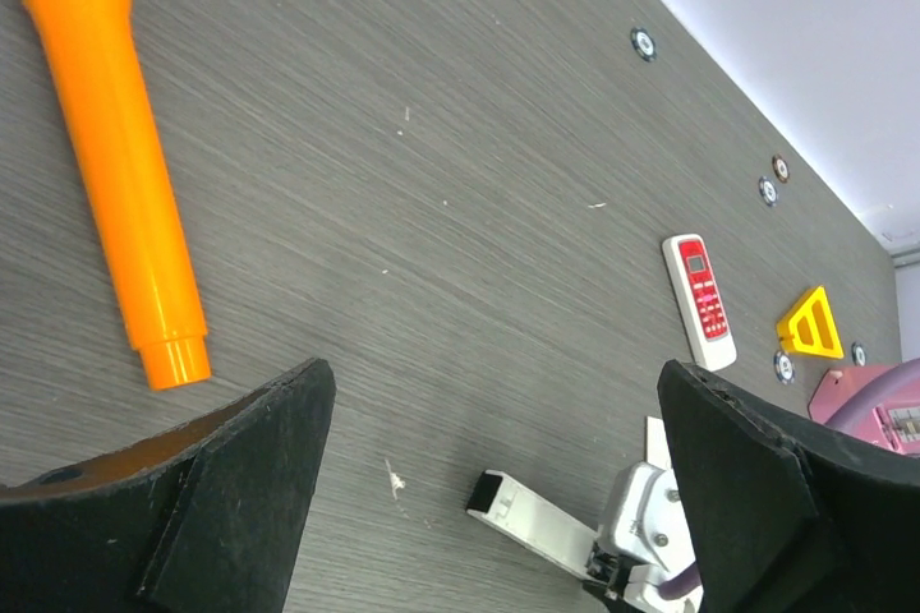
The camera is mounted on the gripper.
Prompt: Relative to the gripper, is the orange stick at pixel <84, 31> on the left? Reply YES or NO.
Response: YES

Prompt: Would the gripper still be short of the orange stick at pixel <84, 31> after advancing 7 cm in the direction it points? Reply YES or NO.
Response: YES

